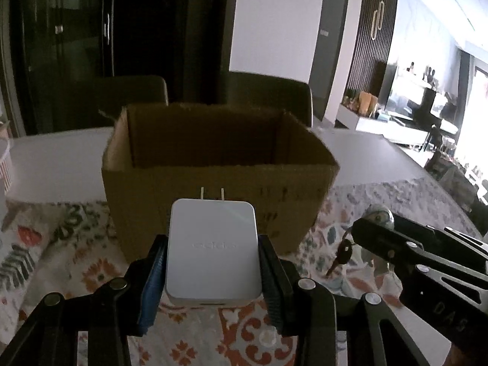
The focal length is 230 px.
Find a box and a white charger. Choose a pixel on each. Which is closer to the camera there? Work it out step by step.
Box: at (162, 153), depth ≈ 33.0 cm
White charger: at (213, 265), depth ≈ 10.0 cm
Depths: 10.0 < 33.0
Closer to the camera: white charger
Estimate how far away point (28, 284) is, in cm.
19.5
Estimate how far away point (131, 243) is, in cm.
23.5
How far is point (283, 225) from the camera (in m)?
0.253
